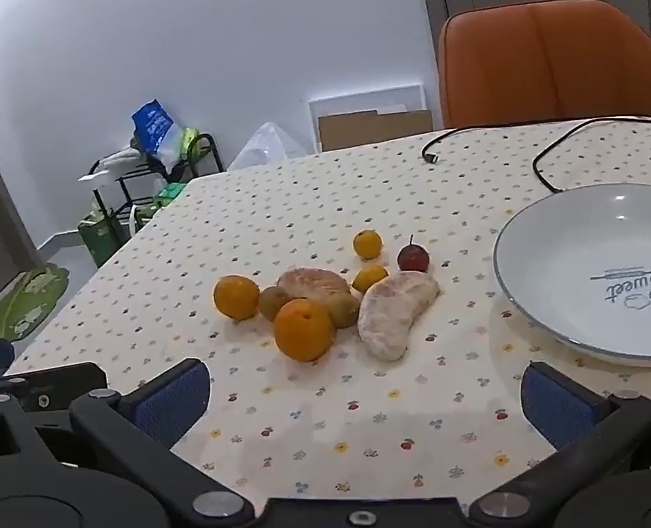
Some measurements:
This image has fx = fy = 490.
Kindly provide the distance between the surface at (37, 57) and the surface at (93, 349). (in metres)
~2.347 m

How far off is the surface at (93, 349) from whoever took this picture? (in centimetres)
Roughly 42.1 cm.

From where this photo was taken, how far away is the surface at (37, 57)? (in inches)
It's about 80.0 in away.

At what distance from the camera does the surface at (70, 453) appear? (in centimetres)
Maybe 8.0 cm.

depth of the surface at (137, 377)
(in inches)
It's 14.7 in away.

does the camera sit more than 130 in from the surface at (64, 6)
No

